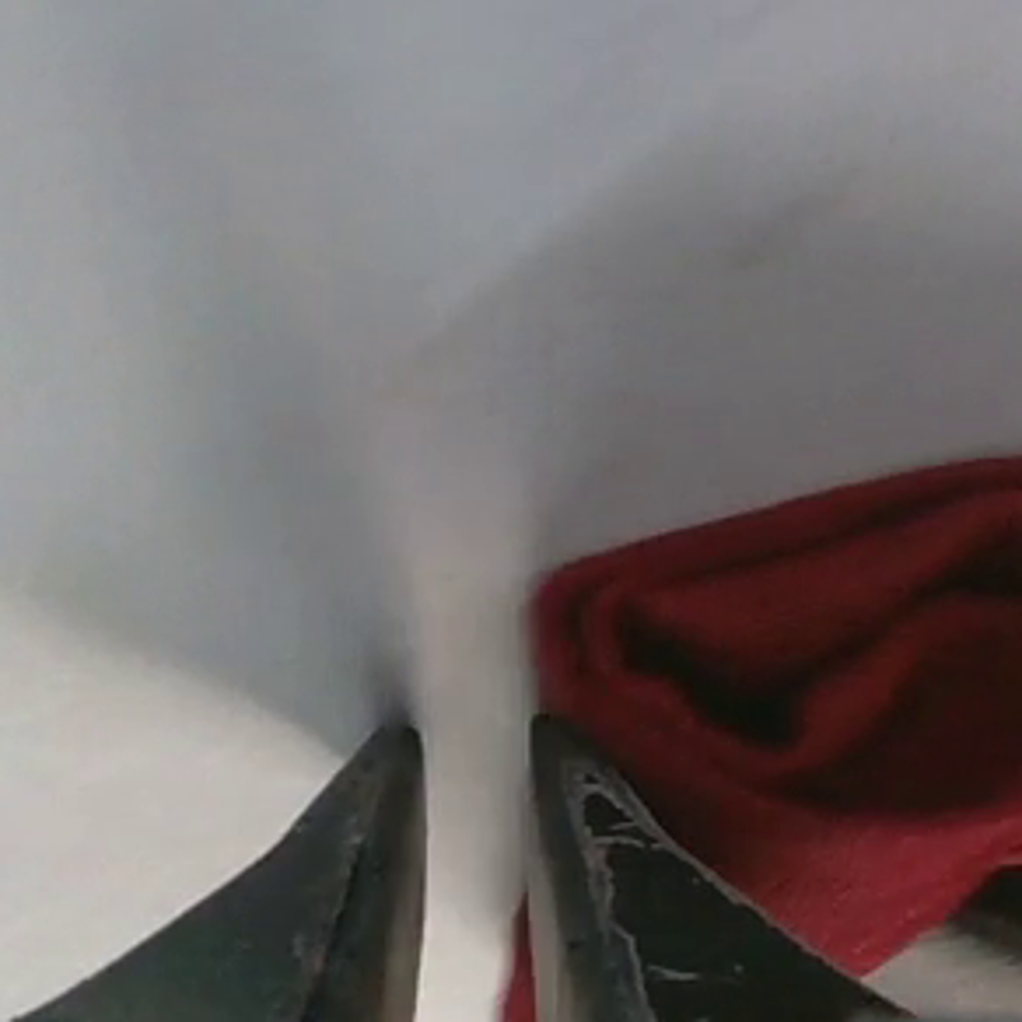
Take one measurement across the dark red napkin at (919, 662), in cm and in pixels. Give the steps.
True size: about 4.1 cm
Edge pixels: (877, 479), (972, 889)
Apparent size = sqrt((972 - 877)^2 + (889 - 479)^2) = 421 px
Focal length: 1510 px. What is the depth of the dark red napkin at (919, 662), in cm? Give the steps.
Depth = focal length * true size / apparent size = 1510 * 4.1 / 421 = 14.7 cm
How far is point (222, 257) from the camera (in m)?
0.104
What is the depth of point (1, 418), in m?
0.107
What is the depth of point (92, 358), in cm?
10.6
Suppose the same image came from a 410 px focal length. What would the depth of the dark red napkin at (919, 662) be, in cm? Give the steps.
Depth = focal length * true size / apparent size = 410 * 4.1 / 421 = 4.0 cm
